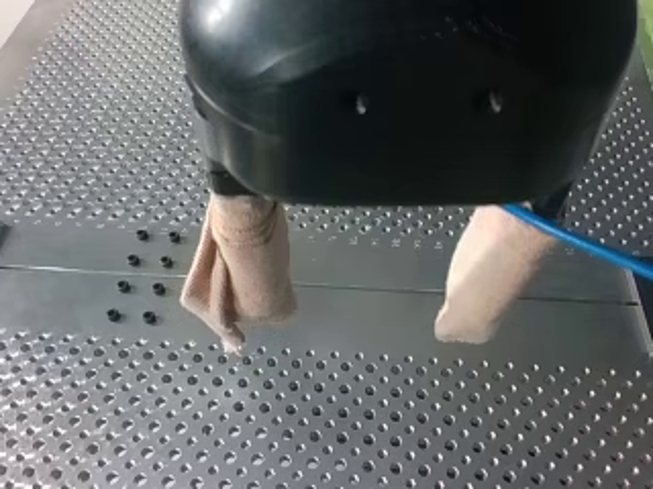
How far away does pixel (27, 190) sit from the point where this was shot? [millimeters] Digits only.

623

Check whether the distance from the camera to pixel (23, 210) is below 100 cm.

Yes.

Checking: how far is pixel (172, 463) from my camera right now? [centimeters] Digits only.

44

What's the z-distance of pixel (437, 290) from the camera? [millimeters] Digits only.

541

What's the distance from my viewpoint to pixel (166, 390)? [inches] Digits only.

19

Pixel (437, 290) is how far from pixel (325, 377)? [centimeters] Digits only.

13

